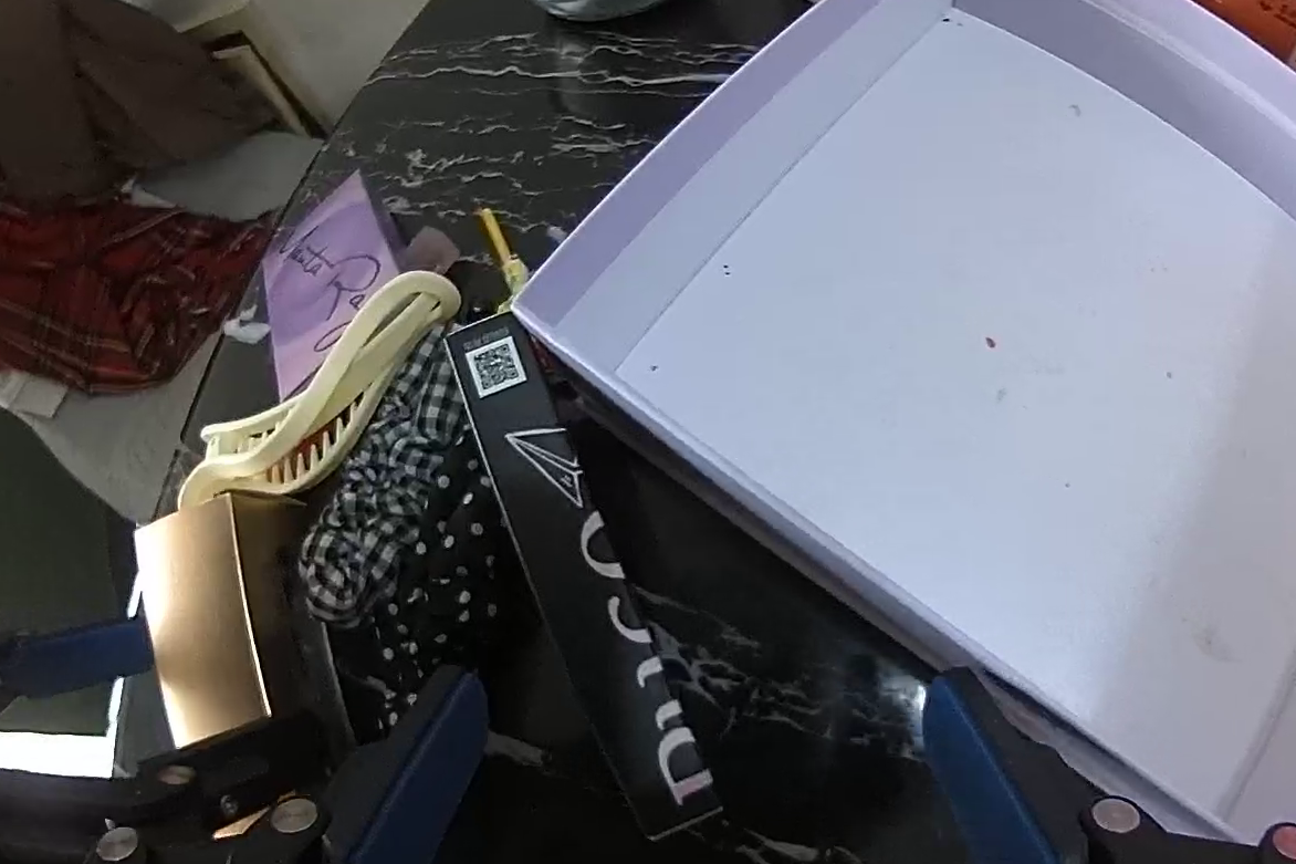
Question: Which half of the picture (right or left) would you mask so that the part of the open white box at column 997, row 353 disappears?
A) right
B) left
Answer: A

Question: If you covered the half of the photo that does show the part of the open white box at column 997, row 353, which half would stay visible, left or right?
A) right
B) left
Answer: B

